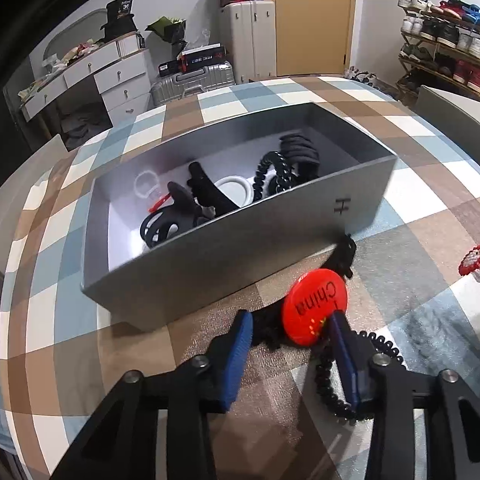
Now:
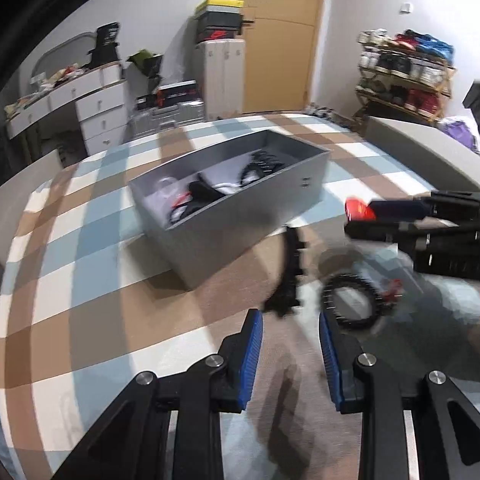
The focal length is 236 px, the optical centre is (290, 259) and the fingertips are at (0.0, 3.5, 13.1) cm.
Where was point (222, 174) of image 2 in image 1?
[234, 163]
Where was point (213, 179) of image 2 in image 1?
[219, 171]
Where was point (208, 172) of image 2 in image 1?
[212, 160]
